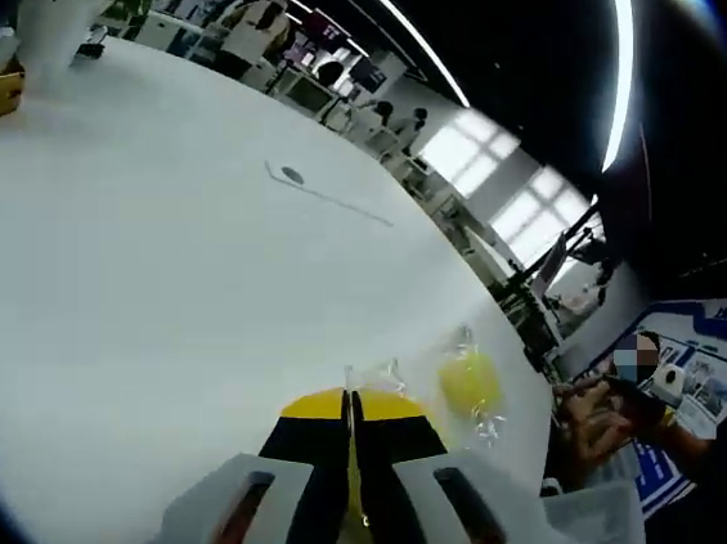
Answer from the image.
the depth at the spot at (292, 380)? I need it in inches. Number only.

6.3

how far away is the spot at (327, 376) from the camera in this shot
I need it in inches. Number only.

7.2

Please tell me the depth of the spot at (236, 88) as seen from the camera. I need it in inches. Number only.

21.7

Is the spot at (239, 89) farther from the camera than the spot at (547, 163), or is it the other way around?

spot at (547, 163)

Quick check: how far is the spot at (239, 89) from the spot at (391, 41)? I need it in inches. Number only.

224.5

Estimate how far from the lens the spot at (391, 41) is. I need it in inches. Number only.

164.0

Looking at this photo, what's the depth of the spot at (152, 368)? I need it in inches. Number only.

3.9

